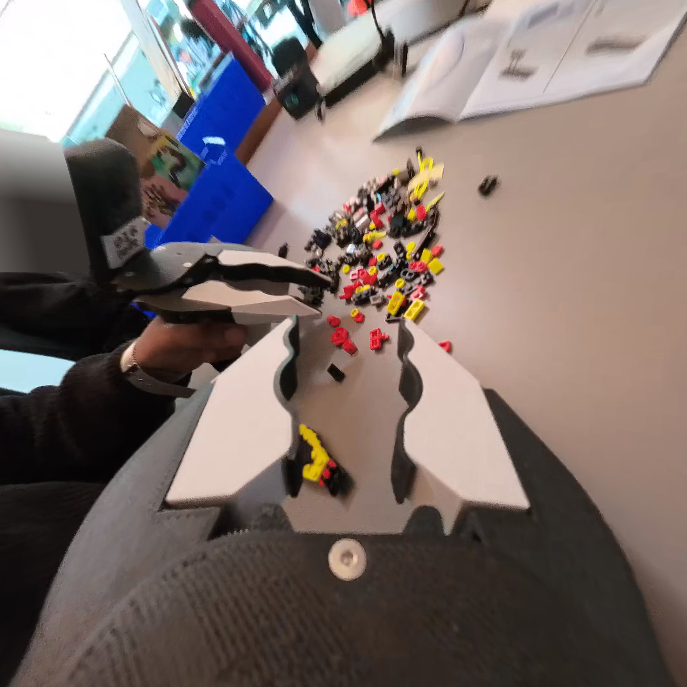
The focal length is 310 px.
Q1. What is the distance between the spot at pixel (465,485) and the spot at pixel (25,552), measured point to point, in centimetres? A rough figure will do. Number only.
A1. 32

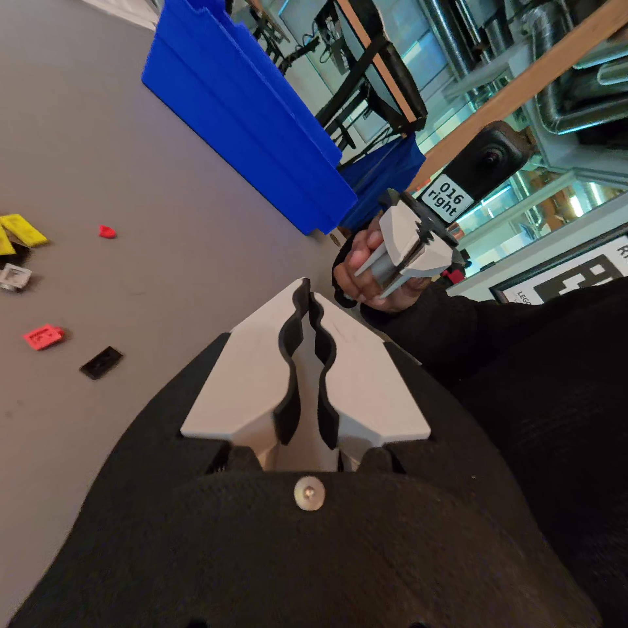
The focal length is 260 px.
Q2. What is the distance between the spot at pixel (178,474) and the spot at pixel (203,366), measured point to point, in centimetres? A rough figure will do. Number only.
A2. 3

